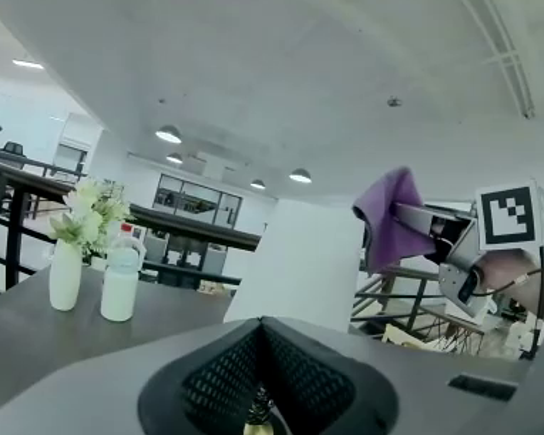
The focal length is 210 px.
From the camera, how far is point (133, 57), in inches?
105.4 inches
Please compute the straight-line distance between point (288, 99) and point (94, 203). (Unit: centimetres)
388.8 centimetres
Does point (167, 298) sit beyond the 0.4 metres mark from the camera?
Yep
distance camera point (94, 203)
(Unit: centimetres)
39.0 centimetres
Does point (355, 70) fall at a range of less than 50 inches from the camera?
Nope
